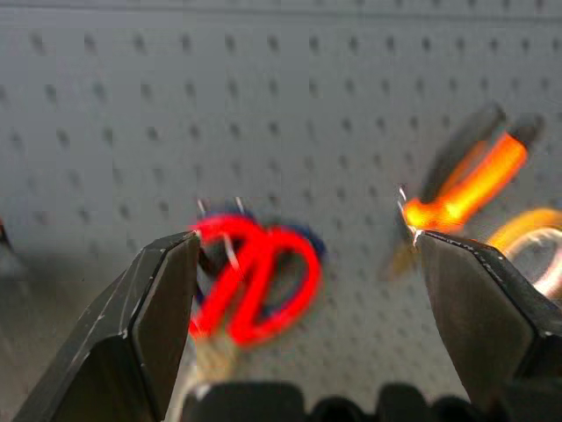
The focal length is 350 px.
1. checking depth order, the spot at (500, 363) or the spot at (493, 48) nearer the camera? Reply in plain English.
Depth-wise, of the spot at (500, 363) and the spot at (493, 48), the nearer is the spot at (500, 363).
2. In this image, which is closer: the spot at (301, 146) or the spot at (328, 357)? Reply in plain English.
Comparing how far the spot at (301, 146) and the spot at (328, 357) are from the camera, the nearer is the spot at (301, 146).
3. Where along the depth axis is the spot at (399, 163), counting from the camera? Reply in plain English.
The z-distance from the camera to the spot at (399, 163) is 255 millimeters.
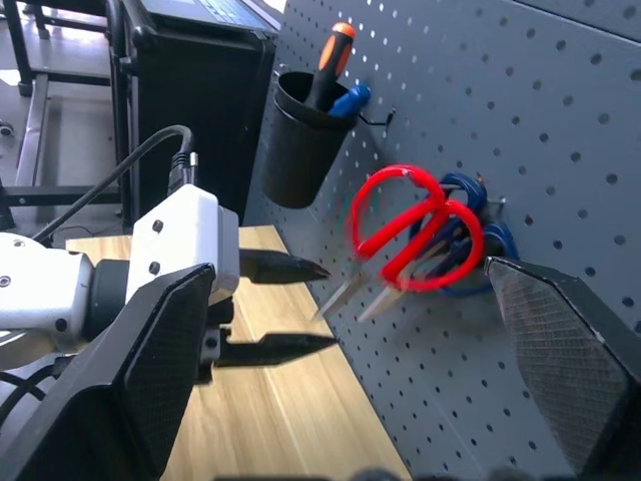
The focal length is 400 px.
4. checking depth order, the spot at (598, 25) or the spot at (459, 384) nearer the camera? Reply in plain English.
Depth-wise, of the spot at (598, 25) and the spot at (459, 384), the nearer is the spot at (598, 25).
5. In this image, which is closer: the spot at (177, 413) or the spot at (547, 176)? Reply in plain English.
Comparing how far the spot at (177, 413) and the spot at (547, 176) are from the camera, the nearer is the spot at (177, 413).
6. Where along the depth axis is the spot at (366, 399), counting from the camera? Reply in plain English.
The z-distance from the camera to the spot at (366, 399) is 431 millimeters.
